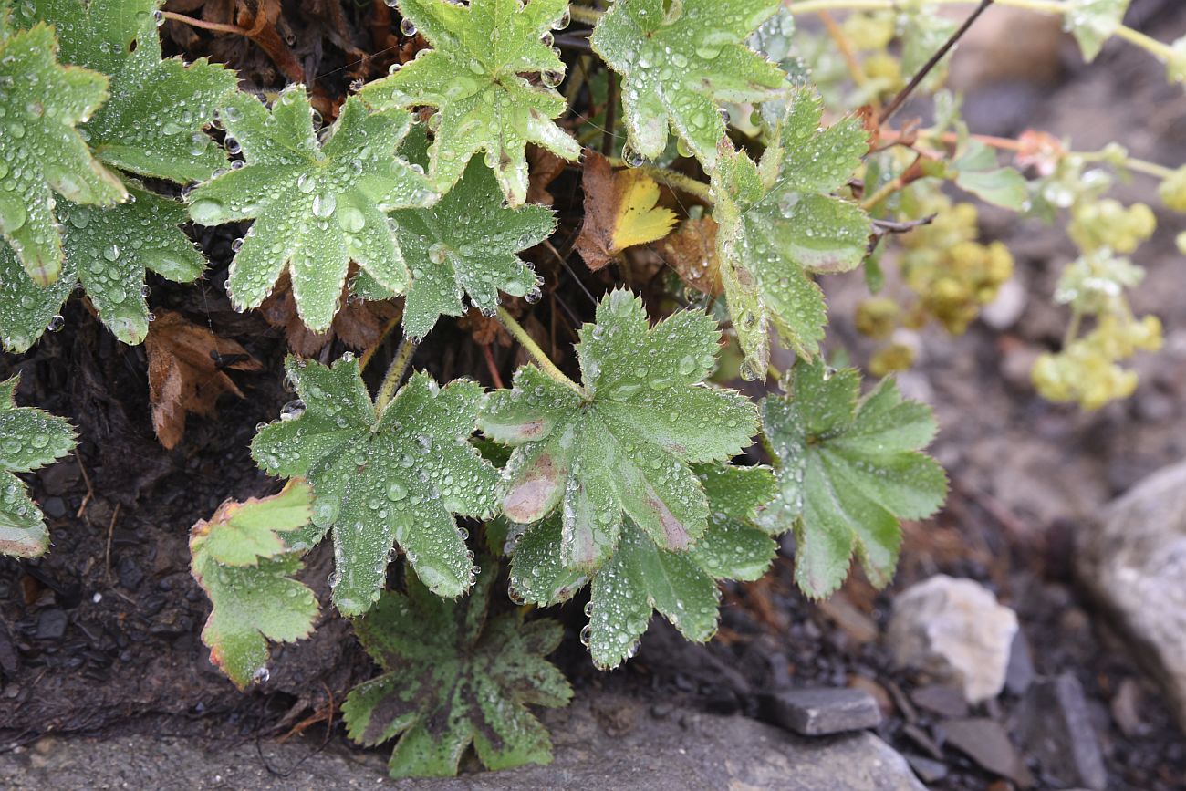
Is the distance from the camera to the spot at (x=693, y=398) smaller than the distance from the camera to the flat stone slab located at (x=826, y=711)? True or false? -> True
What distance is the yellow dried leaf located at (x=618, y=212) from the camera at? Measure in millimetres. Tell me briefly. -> 203mm, roughly.
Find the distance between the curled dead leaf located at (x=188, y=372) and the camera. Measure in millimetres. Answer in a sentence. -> Its depth is about 199mm.
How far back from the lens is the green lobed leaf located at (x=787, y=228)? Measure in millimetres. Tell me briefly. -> Looks like 204mm.
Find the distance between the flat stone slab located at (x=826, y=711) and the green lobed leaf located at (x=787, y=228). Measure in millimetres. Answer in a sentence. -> It's about 89mm.
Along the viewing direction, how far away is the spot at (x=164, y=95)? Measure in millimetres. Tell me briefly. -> About 183mm from the camera.
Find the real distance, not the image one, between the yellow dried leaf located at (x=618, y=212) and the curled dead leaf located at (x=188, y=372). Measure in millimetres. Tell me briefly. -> Around 73mm.
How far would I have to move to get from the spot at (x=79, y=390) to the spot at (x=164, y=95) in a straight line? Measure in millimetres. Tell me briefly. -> roughly 51mm
